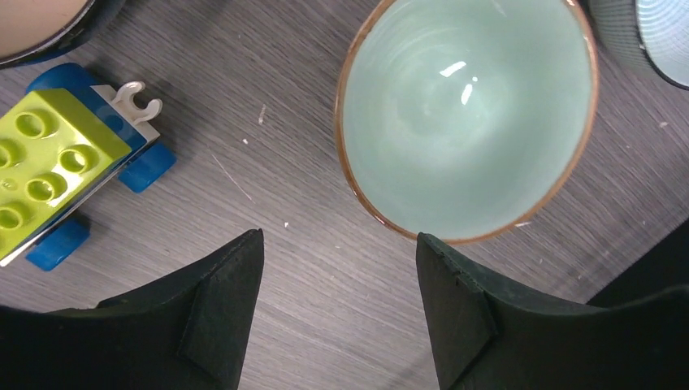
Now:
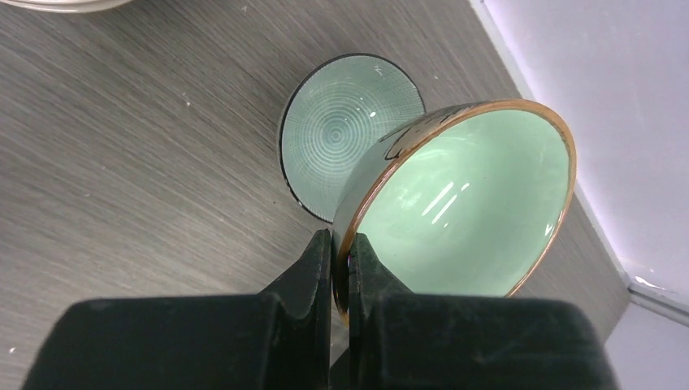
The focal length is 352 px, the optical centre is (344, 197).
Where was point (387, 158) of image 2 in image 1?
moved
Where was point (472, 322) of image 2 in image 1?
on the gripper
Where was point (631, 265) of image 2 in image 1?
out of view
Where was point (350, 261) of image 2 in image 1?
on the gripper
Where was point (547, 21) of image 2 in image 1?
out of view
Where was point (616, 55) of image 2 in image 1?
out of view
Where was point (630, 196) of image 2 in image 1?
out of view
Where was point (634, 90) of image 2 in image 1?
out of view
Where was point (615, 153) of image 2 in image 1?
out of view
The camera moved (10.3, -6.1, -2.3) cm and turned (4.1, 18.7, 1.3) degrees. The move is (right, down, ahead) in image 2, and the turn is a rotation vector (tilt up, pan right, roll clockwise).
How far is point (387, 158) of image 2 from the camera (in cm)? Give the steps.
In image 1: it moved, so can't triangulate
Depth by eye: about 11.9 cm
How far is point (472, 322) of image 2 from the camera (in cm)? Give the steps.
In image 1: it moves with the camera, so can't triangulate
Depth by eye: about 3.2 cm
